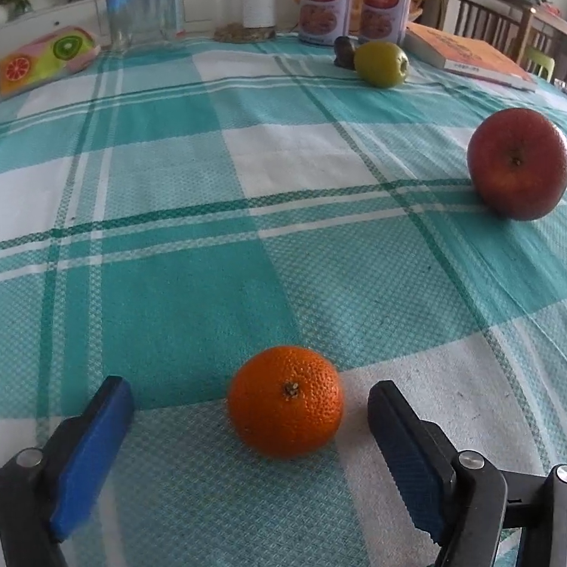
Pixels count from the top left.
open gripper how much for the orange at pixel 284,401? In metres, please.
0.033
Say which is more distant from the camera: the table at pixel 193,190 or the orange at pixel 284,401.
table
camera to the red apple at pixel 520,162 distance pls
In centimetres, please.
15.0
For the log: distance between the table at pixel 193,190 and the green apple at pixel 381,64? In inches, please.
8.9
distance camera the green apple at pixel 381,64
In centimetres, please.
27.1
